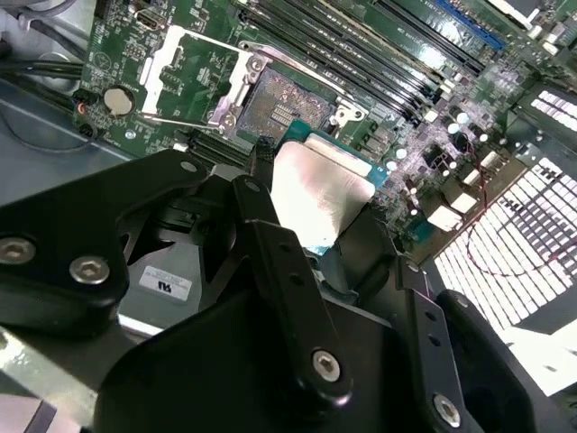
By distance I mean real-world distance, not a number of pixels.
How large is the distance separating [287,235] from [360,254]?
0.189ft

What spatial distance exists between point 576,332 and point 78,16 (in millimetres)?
359

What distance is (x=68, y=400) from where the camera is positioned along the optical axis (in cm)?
5.7

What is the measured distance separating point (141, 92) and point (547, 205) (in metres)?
0.29

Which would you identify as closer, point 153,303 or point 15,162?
point 153,303

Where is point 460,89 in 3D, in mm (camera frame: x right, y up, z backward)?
(125, 90, -255)

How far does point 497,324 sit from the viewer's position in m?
0.22

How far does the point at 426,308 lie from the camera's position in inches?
3.67

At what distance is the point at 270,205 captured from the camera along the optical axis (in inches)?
4.06

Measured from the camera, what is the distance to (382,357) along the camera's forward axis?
0.08 m

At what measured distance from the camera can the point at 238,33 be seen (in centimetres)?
23.9

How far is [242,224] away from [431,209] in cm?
23.4

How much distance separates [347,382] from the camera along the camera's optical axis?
0.06 metres

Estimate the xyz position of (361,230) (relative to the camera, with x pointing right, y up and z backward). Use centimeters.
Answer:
(3.0, -0.6, -14.6)

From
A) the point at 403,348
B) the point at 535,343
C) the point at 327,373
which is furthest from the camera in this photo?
the point at 535,343

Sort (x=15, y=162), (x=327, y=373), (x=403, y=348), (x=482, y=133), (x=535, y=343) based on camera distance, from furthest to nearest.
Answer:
(x=482, y=133) > (x=15, y=162) > (x=535, y=343) > (x=403, y=348) > (x=327, y=373)

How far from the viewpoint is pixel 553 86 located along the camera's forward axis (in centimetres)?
23.4

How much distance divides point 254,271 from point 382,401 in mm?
37

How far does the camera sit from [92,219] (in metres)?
0.07

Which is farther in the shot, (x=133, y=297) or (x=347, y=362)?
(x=133, y=297)

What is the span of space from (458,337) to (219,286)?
0.228ft

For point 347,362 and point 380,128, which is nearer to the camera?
point 347,362

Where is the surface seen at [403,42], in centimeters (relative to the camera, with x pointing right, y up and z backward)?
(7.8, 11.5, -23.7)
